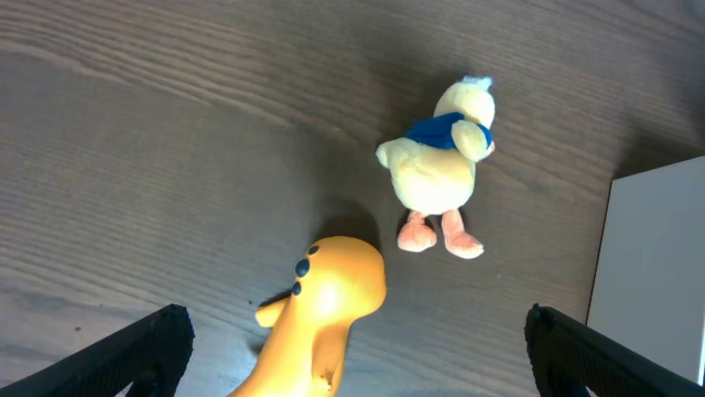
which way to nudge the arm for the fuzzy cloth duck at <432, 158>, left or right right
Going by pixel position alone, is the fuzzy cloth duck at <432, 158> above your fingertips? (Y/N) Y
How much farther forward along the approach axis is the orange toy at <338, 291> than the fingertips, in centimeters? 11.9 cm
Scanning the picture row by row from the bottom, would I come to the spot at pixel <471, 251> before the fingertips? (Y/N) N
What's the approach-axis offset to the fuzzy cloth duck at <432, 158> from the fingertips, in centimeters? 17.6 cm
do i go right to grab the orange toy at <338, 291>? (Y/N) N
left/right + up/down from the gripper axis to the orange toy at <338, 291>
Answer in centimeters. left: 1.1 cm / down: 9.1 cm
